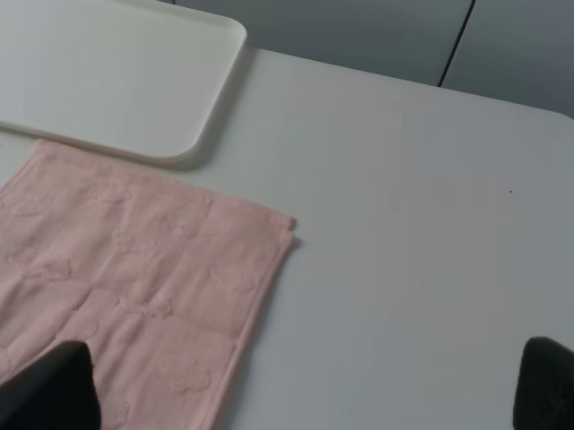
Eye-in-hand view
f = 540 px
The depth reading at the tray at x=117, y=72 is 0.54 m.
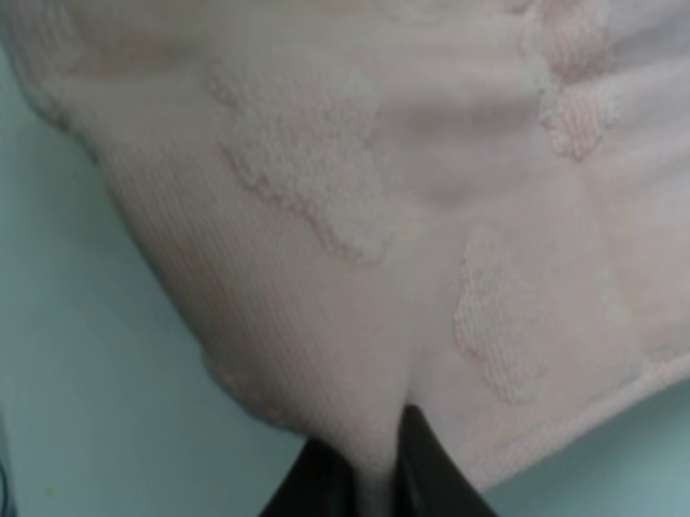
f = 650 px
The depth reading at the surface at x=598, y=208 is 0.18 m.
